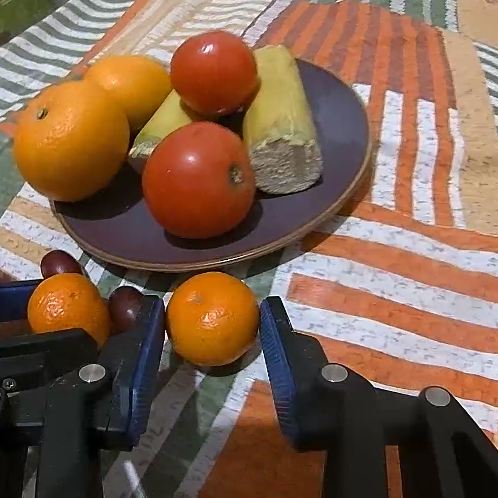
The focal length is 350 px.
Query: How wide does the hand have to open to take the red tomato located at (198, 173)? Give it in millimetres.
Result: 46 millimetres.
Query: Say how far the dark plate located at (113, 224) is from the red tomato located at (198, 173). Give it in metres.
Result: 0.070 metres.
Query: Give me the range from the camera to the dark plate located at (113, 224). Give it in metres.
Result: 0.183 metres.
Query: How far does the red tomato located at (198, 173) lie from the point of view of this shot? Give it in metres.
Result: 0.135 metres.
